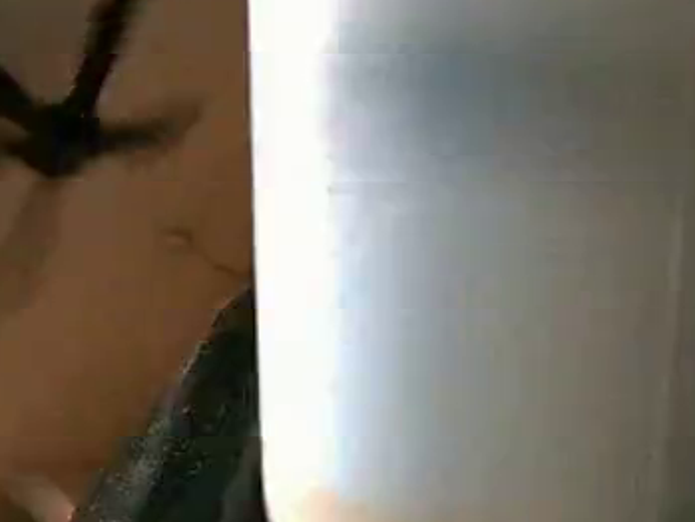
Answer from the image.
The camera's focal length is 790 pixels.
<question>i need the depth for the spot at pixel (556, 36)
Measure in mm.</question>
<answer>47</answer>
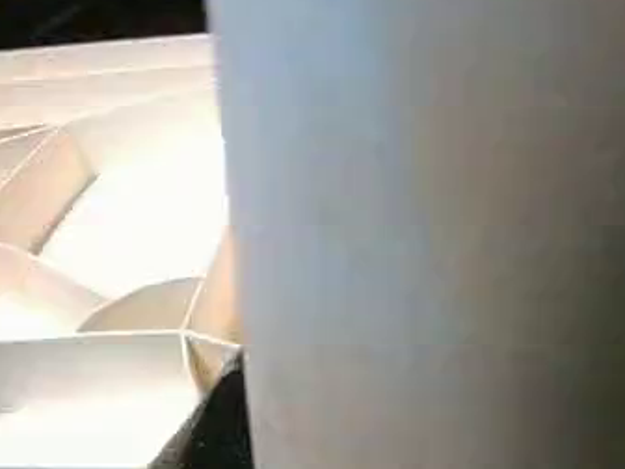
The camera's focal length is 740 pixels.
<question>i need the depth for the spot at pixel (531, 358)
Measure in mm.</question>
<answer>46</answer>
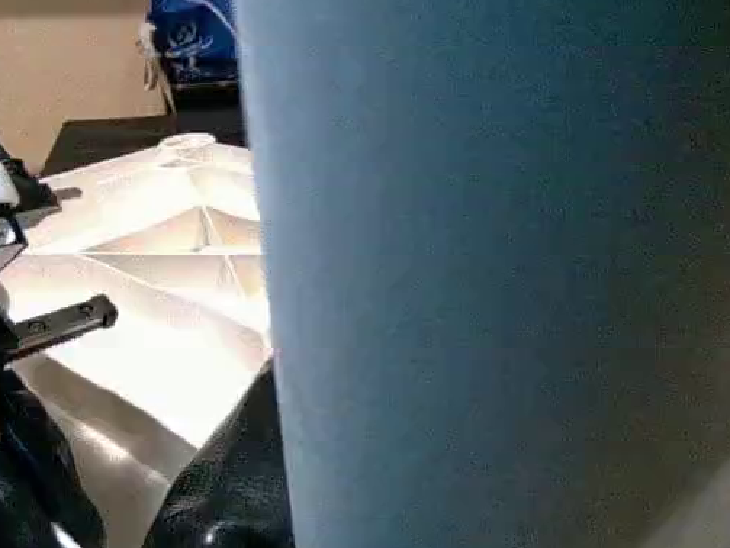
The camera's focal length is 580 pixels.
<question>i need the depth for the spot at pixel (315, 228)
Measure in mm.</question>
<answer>50</answer>
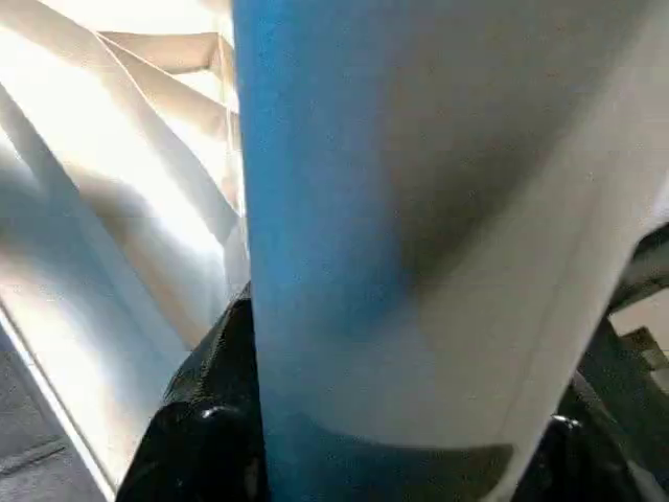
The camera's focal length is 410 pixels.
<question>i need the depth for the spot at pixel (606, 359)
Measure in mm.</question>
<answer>456</answer>
